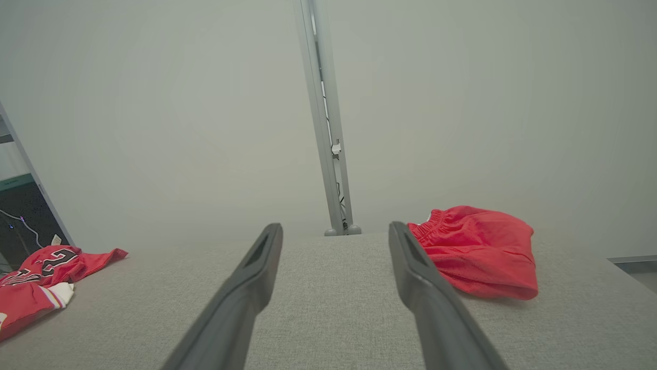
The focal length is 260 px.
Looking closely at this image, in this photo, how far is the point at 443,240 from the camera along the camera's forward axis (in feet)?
1.107

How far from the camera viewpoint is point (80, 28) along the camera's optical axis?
69.6 centimetres

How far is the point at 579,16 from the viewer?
0.546 m

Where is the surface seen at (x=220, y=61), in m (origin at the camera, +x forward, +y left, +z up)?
(0.688, 0.279, 0.320)

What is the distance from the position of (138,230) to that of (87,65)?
52.7 cm

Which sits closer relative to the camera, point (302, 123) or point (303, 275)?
point (303, 275)

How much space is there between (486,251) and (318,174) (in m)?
0.526

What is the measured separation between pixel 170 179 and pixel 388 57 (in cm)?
72.0

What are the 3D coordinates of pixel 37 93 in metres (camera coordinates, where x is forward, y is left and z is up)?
(0.777, 0.890, 0.281)

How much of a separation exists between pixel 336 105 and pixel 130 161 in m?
0.662

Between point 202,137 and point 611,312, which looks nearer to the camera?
point 611,312

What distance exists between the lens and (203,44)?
0.679 m

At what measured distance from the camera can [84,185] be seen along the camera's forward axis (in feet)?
2.860

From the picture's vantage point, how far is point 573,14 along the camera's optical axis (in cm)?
54.7

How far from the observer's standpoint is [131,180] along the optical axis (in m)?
0.842

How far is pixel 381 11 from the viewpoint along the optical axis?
1.999ft

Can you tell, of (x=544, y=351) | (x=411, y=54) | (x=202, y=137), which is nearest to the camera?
(x=544, y=351)

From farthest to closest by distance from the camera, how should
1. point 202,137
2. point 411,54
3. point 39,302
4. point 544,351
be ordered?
point 202,137 > point 411,54 > point 39,302 > point 544,351

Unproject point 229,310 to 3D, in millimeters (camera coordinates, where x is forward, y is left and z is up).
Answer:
(68, 25, -32)

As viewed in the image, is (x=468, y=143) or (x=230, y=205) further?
(x=230, y=205)

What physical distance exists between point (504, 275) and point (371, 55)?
1.846 ft

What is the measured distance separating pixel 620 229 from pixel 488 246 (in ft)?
2.450

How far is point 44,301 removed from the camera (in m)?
0.368
